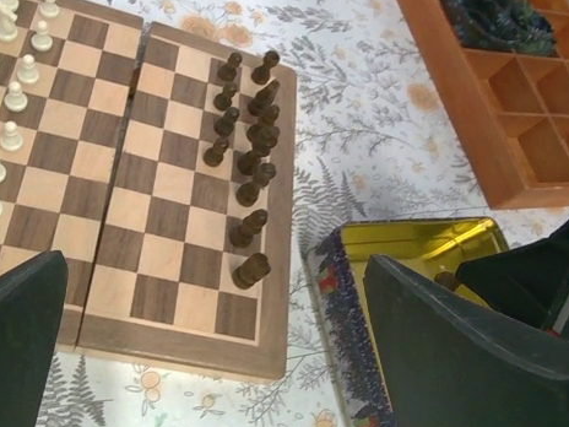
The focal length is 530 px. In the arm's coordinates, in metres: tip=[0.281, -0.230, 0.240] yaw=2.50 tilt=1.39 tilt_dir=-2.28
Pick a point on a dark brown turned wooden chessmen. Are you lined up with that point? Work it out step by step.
Dark brown turned wooden chessmen: at (243, 232)
Going straight down, the gripper lands at: (99, 394)
Offset right in the picture ~ 0.084 m
Offset up in the picture ~ 0.110 m
Picture right, in the arm's axes = (cos(yaw), sin(yaw)) = (cos(2.50), sin(2.50)) = (-0.801, 0.598)
Picture up, in the arm's axes = (-sin(yaw), cos(yaw)) = (-0.598, -0.801)
Move = offset right * picture right + offset up * picture up = 0.084 * (-0.801, 0.598) + 0.110 * (-0.598, -0.801) = (-0.133, -0.038) m
Target = tip + move = (0.281, -0.230) + (-0.133, -0.038) = (0.148, -0.268) m
Length of the move = sqrt((-0.133)**2 + (-0.038)**2) = 0.138 m
Lined up (within 0.02 m)? 0.138 >= 0.02, so no
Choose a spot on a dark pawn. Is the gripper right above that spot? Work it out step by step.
Dark pawn: at (254, 269)
Going straight down, the gripper lands at: (99, 394)
Offset right in the picture ~ 0.087 m
Offset up in the picture ~ 0.077 m
Picture right, in the arm's axes = (cos(yaw), sin(yaw)) = (cos(2.50), sin(2.50)) = (-0.801, 0.598)
Picture up, in the arm's axes = (-sin(yaw), cos(yaw)) = (-0.598, -0.801)
Move = offset right * picture right + offset up * picture up = 0.087 * (-0.801, 0.598) + 0.077 * (-0.598, -0.801) = (-0.116, -0.010) m
Target = tip + move = (0.281, -0.230) + (-0.116, -0.010) = (0.165, -0.240) m
Length of the move = sqrt((-0.116)**2 + (-0.010)**2) = 0.116 m
Lined up (within 0.02 m)? 0.116 >= 0.02, so no
